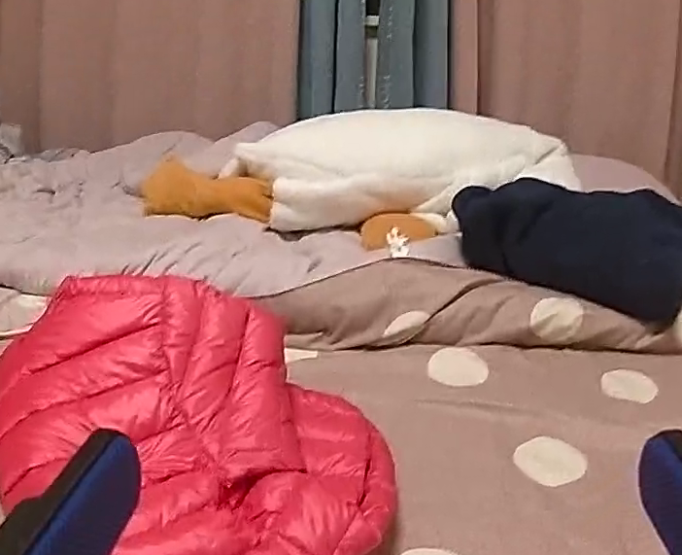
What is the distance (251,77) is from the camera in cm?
110.3

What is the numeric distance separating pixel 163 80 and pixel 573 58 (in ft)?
2.681

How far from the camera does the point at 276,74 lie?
1095 millimetres

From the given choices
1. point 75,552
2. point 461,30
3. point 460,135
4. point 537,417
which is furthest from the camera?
point 461,30

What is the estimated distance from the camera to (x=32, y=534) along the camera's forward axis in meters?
0.081

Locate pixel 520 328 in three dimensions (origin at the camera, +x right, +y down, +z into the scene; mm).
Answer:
(145, 41, 469)

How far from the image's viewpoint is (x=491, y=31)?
3.382ft

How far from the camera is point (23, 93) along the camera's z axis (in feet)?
3.891

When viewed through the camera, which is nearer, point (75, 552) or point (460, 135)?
point (75, 552)

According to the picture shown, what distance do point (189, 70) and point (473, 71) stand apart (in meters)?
0.554

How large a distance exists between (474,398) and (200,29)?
960mm

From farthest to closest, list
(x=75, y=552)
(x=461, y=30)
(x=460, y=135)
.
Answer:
1. (x=461, y=30)
2. (x=460, y=135)
3. (x=75, y=552)

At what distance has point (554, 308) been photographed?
467 millimetres

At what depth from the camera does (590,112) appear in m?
1.081

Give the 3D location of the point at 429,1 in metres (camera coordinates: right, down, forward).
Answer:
(0.157, -0.510, 1.011)

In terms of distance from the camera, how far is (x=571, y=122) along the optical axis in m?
1.092

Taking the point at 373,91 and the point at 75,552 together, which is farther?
the point at 373,91

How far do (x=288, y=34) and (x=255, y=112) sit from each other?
16.4cm

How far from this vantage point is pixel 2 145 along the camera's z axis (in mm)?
1111

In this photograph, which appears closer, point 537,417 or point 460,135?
point 537,417

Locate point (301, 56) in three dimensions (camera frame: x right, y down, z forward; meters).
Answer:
(-0.081, -0.422, 1.093)

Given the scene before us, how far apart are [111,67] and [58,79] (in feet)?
0.456

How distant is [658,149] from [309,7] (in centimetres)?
75.8
